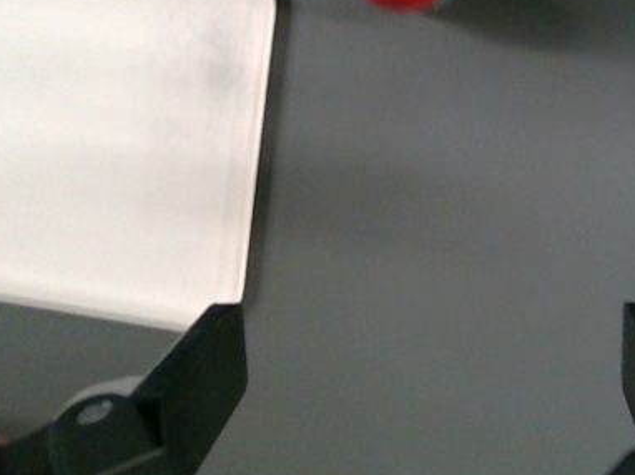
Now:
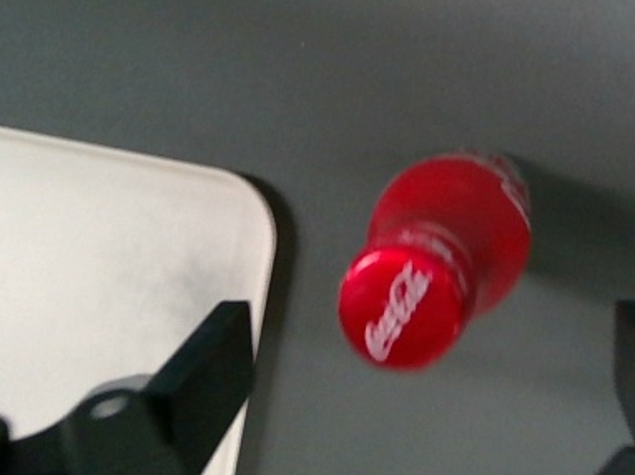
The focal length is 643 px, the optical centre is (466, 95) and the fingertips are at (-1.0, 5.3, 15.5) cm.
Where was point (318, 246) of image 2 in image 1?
[308, 12]
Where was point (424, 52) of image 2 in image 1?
out of view
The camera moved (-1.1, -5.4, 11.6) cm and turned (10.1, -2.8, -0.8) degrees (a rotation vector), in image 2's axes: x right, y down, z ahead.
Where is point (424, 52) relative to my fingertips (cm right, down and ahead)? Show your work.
In image 1: out of view, so can't triangulate
Depth ≈ 30.1 cm
Right of the camera = (x - centre x) * depth / focal length = (424 - 466) * 30.1 / 643 = -2.0 cm
Down from the camera = (y - centre y) * depth / focal length = (52 - 95) * 30.1 / 643 = -2.0 cm
From the fingertips = (right, down, depth) - fingertips = (-2.0, -2.0, 30.1) - (-1.0, 5.3, 15.5) = (-1.0, -7.3, 14.6) cm
Is that point where the fingertips would close? no
